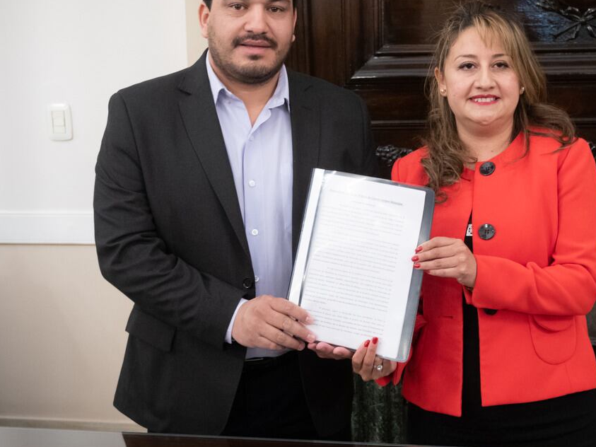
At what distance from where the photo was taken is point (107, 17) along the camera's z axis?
2.86 m

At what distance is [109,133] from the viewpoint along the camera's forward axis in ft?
5.92

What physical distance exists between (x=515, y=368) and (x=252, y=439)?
1.77 feet

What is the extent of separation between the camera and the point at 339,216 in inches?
61.5

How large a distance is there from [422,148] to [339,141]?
0.19 m

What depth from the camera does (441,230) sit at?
1.67 m

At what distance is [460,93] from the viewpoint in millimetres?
1623

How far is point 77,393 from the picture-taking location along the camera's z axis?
321 cm

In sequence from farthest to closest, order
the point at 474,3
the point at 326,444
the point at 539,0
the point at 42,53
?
the point at 42,53, the point at 539,0, the point at 474,3, the point at 326,444

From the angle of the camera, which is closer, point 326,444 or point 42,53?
point 326,444

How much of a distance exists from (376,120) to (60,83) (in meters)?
1.17

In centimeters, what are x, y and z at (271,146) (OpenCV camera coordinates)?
(-6, -17, 184)

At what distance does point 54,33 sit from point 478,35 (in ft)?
5.95

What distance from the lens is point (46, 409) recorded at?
3245mm

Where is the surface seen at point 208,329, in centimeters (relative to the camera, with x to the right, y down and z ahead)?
(-18, 21, 169)

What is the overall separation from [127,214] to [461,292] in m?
0.72

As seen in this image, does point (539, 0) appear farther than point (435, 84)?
Yes

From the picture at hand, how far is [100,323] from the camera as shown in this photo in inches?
124

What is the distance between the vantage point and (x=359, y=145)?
188 cm

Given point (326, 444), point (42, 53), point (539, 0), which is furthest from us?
point (42, 53)

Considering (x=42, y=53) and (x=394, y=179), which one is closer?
(x=394, y=179)

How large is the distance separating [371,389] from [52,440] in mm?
1352

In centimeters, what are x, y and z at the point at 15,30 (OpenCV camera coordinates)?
(-100, -69, 297)
